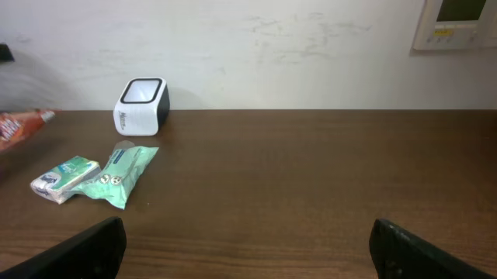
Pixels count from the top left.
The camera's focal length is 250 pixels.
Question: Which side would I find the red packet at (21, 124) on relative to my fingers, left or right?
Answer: left

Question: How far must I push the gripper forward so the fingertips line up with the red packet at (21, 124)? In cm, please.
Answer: 26.5

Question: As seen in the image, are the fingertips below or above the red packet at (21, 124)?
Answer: below

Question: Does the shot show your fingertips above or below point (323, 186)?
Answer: below

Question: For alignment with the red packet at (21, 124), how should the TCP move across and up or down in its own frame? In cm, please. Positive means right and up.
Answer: (-33.0, -6.1)

